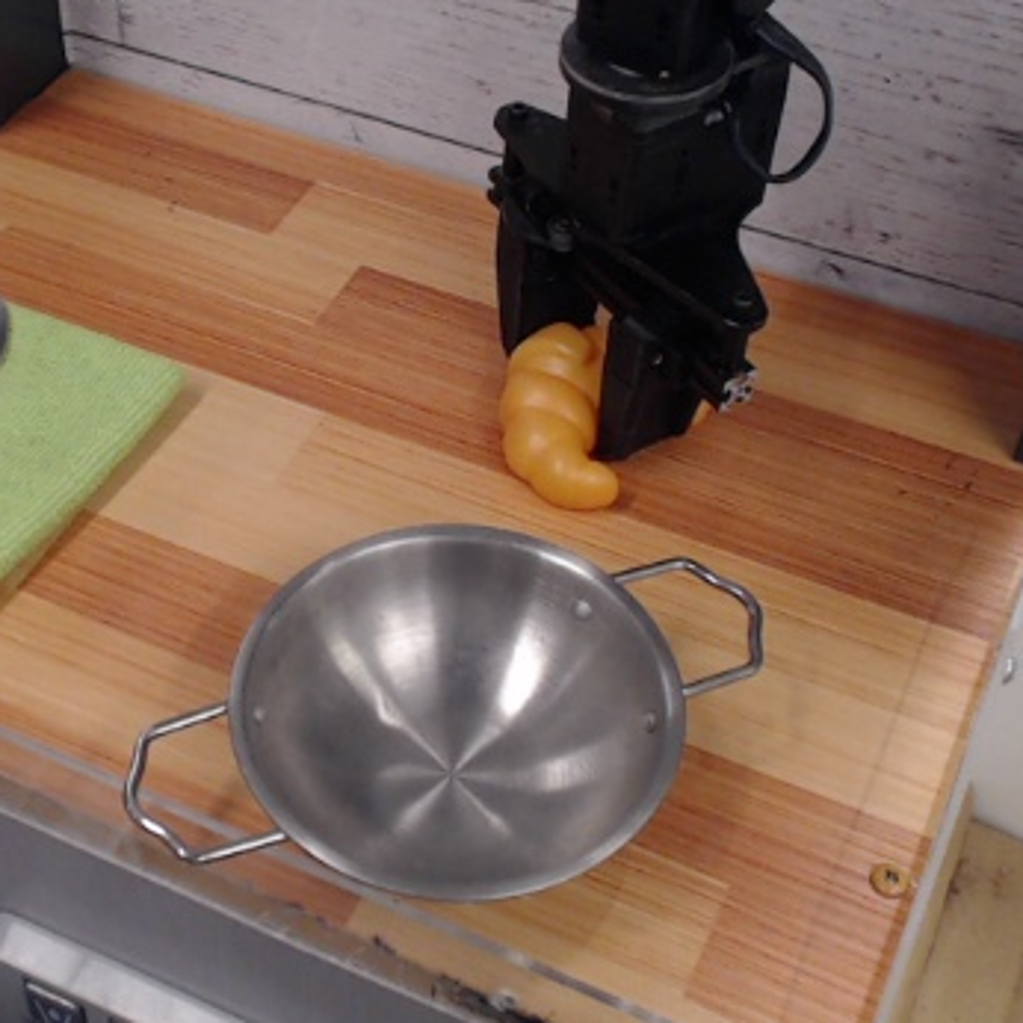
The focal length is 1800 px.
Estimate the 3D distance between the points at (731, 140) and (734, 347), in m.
0.05
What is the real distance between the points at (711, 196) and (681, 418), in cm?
6.3
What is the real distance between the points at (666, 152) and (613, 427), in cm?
7.6
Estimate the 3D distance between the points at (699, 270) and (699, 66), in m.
0.05
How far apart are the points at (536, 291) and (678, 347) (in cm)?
5.4
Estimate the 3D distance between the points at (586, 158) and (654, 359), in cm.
5.2
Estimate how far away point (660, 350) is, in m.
0.44
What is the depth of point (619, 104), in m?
0.41
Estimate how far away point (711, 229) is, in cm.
44.8
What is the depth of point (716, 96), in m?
0.41
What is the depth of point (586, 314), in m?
0.50
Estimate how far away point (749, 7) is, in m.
0.40
